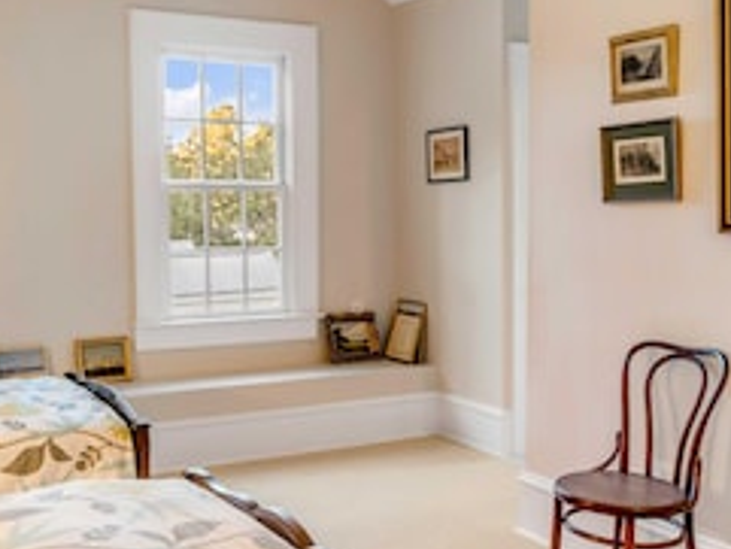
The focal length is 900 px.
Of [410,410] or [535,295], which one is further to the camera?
[410,410]

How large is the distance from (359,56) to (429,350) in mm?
1783

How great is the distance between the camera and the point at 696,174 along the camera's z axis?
298cm

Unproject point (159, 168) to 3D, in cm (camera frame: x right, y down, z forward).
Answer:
(-113, -59, 476)

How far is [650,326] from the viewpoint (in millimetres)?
3173

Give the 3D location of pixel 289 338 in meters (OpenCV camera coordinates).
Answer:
(-0.45, 0.35, 5.24)

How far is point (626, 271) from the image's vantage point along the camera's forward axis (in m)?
3.24

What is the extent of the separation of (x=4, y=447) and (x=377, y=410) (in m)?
2.64

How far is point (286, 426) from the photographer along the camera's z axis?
193 inches

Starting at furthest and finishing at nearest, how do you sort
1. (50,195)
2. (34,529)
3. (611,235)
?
1. (50,195)
2. (611,235)
3. (34,529)

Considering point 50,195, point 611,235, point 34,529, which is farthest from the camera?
point 50,195

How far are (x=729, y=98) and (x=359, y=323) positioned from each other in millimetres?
2951

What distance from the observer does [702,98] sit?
2926mm

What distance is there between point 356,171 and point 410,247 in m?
0.56

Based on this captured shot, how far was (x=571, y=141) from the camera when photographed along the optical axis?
133 inches

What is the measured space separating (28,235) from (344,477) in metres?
2.00

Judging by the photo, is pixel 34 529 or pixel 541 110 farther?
pixel 541 110

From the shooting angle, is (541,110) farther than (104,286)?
No

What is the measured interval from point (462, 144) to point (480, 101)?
0.86 ft

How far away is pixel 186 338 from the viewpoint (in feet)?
16.1

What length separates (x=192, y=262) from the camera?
4.98 meters

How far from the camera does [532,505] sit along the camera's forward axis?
371 cm

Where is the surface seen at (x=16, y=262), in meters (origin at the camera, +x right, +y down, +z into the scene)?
(-1.78, -0.07, 4.44)
